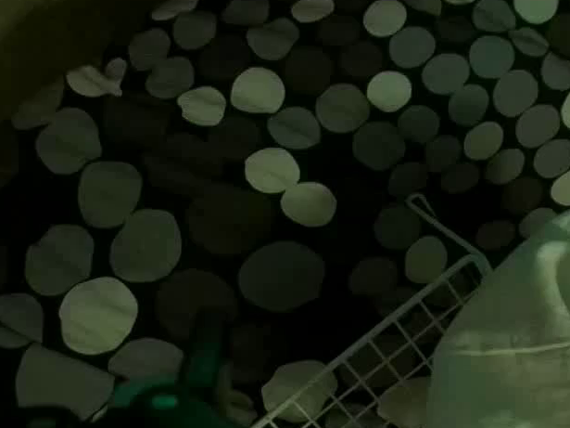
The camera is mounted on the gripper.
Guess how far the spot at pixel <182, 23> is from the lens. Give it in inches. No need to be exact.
28 inches
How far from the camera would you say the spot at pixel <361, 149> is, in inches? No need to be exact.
27 inches
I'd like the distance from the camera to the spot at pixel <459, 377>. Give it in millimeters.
414 millimeters
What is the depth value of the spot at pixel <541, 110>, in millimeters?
706 millimeters
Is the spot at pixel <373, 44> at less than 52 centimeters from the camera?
Nope
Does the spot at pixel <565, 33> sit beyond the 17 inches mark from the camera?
Yep
